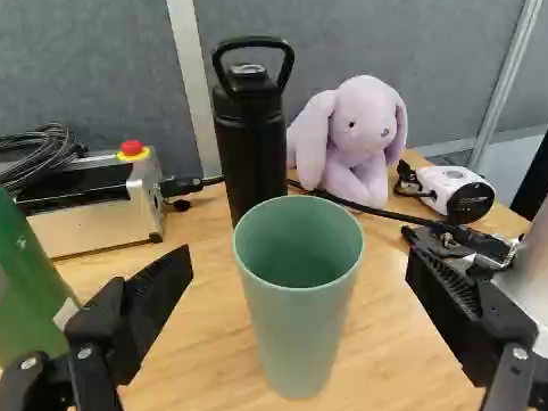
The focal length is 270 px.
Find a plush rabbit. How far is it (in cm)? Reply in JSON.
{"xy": [357, 139], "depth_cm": 41.0}
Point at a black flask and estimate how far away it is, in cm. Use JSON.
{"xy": [251, 144], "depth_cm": 25.2}
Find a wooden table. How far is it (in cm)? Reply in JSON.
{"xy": [210, 372], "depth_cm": 25.7}
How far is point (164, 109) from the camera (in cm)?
51.0
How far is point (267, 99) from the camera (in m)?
0.235
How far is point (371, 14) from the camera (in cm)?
56.3
